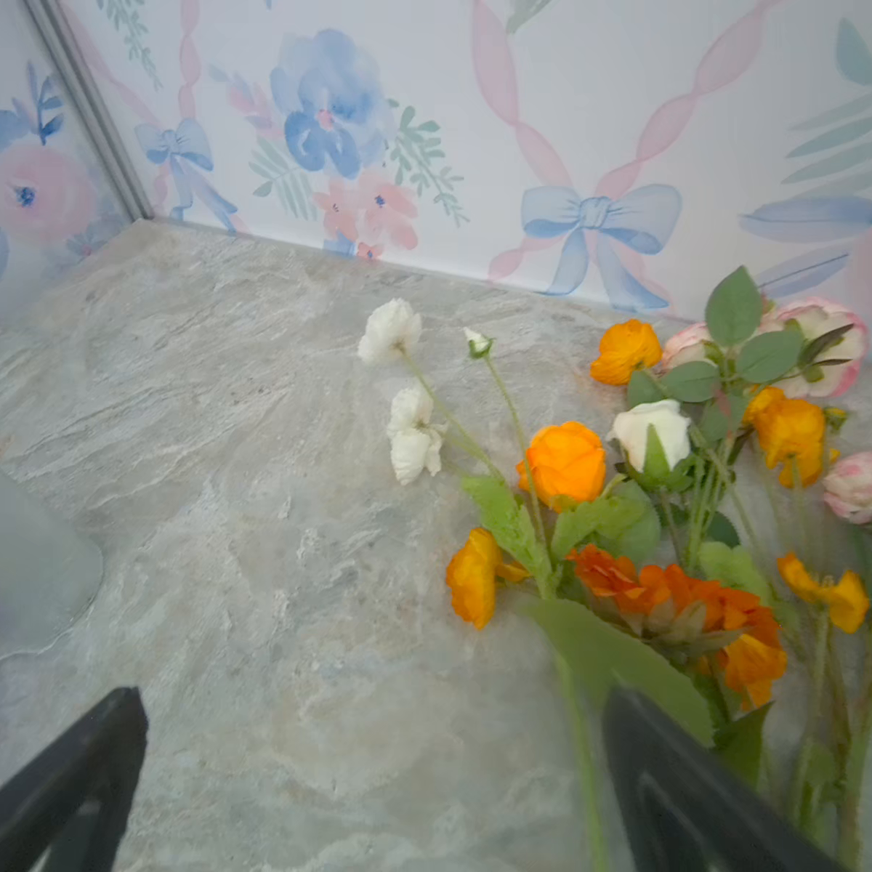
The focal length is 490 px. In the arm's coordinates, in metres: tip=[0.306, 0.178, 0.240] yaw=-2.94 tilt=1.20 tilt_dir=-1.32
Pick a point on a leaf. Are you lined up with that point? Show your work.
Leaf: at (607, 658)
Spot straight below the gripper: (420, 834)
Offset right in the picture ≈ 0.102 m
Offset up in the picture ≈ 0.059 m
Picture right, in the arm's axes = (cos(yaw), sin(yaw)) = (cos(-2.94), sin(-2.94)) = (-0.980, -0.200)
Picture up, in the arm's axes = (-sin(yaw), cos(yaw)) = (0.200, -0.980)
Move = offset right × picture right + offset up × picture up = 0.102 × (-0.980, -0.200) + 0.059 × (0.200, -0.980) = (-0.088, -0.078) m
Target = tip + move = (0.306, 0.178) + (-0.088, -0.078) = (0.218, 0.100) m
Distance to move = √((-0.088)² + (-0.078)²) = 0.118 m
Lined up (within 0.02 m)? 0.118 ≥ 0.02, so no
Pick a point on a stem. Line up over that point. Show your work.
Stem: at (564, 670)
Spot straight below the gripper: (420, 834)
Offset right in the picture ≈ 0.090 m
Offset up in the picture ≈ 0.068 m
Picture right, in the arm's axes = (cos(yaw), sin(yaw)) = (cos(-2.94), sin(-2.94)) = (-0.980, -0.200)
Picture up, in the arm's axes = (-sin(yaw), cos(yaw)) = (0.200, -0.980)
Move = offset right × picture right + offset up × picture up = 0.090 × (-0.980, -0.200) + 0.068 × (0.200, -0.980) = (-0.075, -0.085) m
Target = tip + move = (0.306, 0.178) + (-0.075, -0.085) = (0.231, 0.093) m
Distance to move = √((-0.075)² + (-0.085)²) = 0.113 m
Lined up before moving (within 0.02 m)? 0.113 ≥ 0.02, so no
